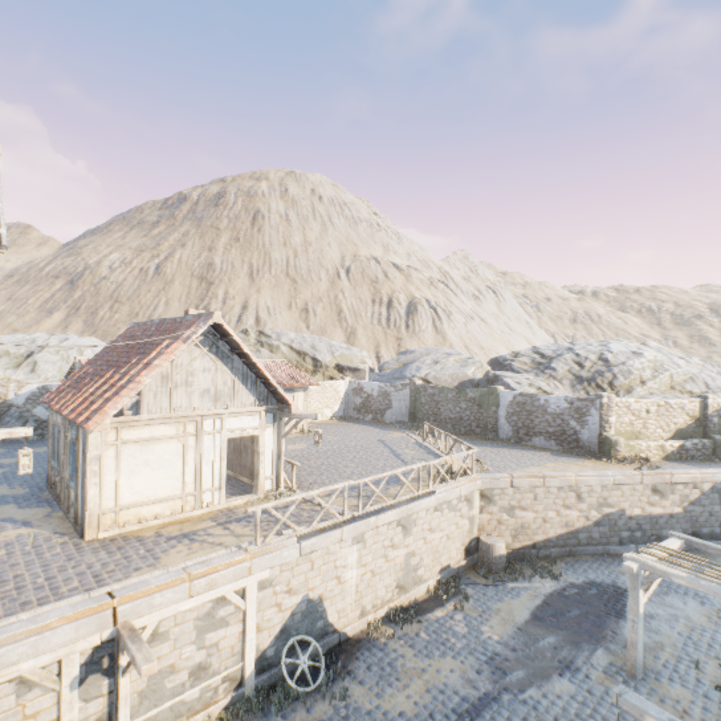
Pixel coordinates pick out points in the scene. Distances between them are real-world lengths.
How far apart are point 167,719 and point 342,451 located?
1363cm

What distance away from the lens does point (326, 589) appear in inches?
465

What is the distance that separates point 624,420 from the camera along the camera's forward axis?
873 inches

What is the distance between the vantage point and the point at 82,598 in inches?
324

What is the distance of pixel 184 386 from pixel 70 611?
6063mm

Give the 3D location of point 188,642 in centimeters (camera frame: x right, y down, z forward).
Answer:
(-370, 605, 913)

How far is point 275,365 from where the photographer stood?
27.9m

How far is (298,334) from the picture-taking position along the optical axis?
3847 cm

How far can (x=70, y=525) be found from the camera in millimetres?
11745

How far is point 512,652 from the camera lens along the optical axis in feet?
39.3

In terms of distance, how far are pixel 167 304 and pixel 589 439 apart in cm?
5632

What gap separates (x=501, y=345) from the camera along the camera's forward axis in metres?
66.7

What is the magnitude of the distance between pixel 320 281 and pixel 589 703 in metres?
63.2

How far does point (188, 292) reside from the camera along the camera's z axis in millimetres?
62855

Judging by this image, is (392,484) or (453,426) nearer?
(392,484)

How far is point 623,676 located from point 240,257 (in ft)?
227

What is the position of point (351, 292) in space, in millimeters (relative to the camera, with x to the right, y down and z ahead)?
(-1410, -10861, 67261)

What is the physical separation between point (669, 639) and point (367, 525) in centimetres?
952

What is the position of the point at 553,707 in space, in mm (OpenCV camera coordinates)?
(4540, 8168, 10140)

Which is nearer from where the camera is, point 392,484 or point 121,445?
point 121,445

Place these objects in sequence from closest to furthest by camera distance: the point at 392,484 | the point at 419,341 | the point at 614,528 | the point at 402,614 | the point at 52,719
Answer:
the point at 52,719
the point at 402,614
the point at 392,484
the point at 614,528
the point at 419,341

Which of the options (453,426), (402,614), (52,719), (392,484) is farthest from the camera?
(453,426)

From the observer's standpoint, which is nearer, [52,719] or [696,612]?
[52,719]
